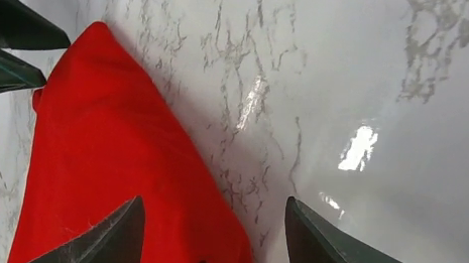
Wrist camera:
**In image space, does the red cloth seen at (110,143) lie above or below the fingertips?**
above

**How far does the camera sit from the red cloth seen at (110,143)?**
9.0 in

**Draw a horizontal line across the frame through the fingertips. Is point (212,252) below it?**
yes

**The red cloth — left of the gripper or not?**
yes

